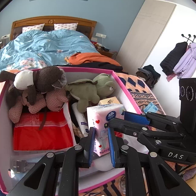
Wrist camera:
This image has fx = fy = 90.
Work out how far the green plush turtle at (x=89, y=93) is from the red folded packet at (x=41, y=132). In m, please. Answer: Somewhere around 0.141 m.
In the actual world, the surface at (x=26, y=142) is how far from the surface at (x=155, y=63)? In m, please. Answer: Close to 1.860 m.
Estimate the camera's range to the red folded packet at (x=41, y=132). In m, please. Answer: That's 0.166 m.
Compute the depth of the surface at (x=102, y=129) in camera coordinates. In m, please. Answer: Approximately 0.119 m.
The surface at (x=102, y=129) is how far from the surface at (x=131, y=105)? In m, please. Answer: 0.126 m or so.
Next: the surface at (x=157, y=39) or the green plush turtle at (x=89, y=93), which is closer to the camera? Answer: The nearer one is the green plush turtle at (x=89, y=93).
What's the as-the-crow-flies distance from the surface at (x=52, y=41) to the surface at (x=114, y=92)? In m, please. Answer: The distance is about 1.117 m.
